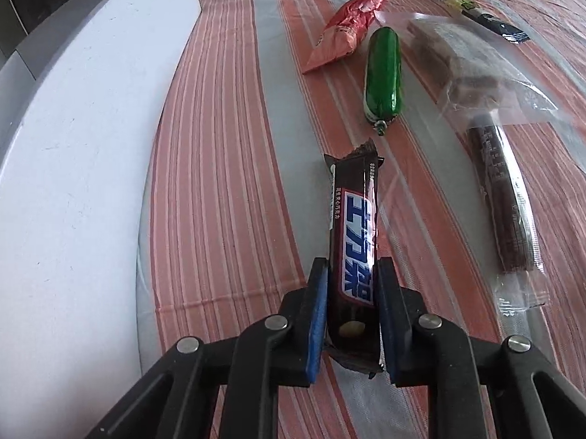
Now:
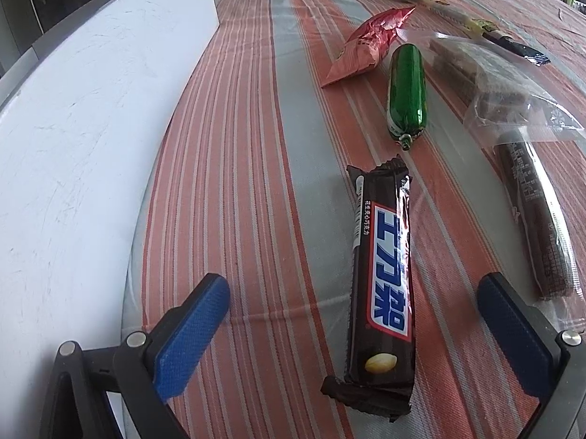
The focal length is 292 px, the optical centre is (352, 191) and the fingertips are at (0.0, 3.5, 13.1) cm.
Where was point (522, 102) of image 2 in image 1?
[494, 85]
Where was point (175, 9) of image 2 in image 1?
[156, 5]
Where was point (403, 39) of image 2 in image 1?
[381, 21]
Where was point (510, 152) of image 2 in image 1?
[480, 135]
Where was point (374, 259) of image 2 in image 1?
[344, 240]
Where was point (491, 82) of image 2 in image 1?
[463, 67]
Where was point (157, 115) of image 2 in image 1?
[149, 112]
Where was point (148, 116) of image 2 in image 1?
[140, 114]
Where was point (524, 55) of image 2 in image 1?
[502, 33]
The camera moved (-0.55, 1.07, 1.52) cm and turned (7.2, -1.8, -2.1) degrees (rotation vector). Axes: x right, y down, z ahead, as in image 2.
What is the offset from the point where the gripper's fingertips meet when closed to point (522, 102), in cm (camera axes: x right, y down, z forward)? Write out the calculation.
Match in image 1: (494, 85)
Lens distortion: large, but it has little effect on this depth
Corrected for the turn = (494, 85) rotated by (-7.2, 1.8, 2.1) degrees = (503, 129)
Disparity in y = 129 - 102 = 27 px
Pixels from centre = 129 - 191 = -62 px
Depth = (focal length · move down - pixels from centre · move ahead) / disparity = (292 · 1.07 - (-62) · 1.52) / 27 = (312.44 - (-94.24)) / 27 = 406.68 / 27 = 15.1 cm
Right of the camera ≈ 10.5 cm
Down from the camera ≈ -5.5 cm
From the fingertips = (right, down, depth) - fingertips = (10.5, -5.5, 15.1) - (0.0, 3.5, 13.1) = (10.5, -9.0, 2.0) cm
Is that point where the fingertips would close? no
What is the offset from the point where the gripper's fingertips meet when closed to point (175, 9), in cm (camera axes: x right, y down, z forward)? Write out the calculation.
Match in image 1: (156, 5)
Lens distortion: too large to triangulate
Estimated depth ≈ 17.0 cm
Right of the camera ≈ -14.3 cm
Down from the camera ≈ -14.8 cm
From the fingertips = (right, down, depth) - fingertips = (-14.3, -14.8, 17.0) - (0.0, 3.5, 13.1) = (-14.3, -18.3, 3.9) cm
Is that point where the fingertips would close? no
